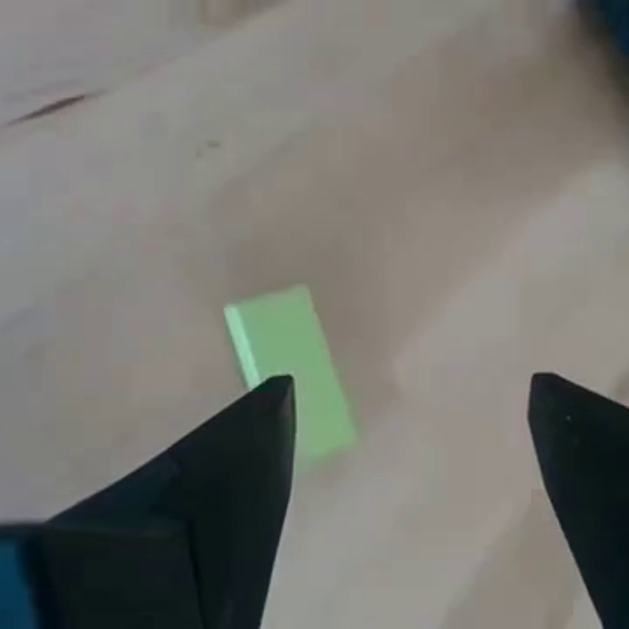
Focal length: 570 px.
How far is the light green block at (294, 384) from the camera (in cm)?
21.4
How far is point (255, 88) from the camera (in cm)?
22.4
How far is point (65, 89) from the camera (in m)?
0.192
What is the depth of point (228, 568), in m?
0.070
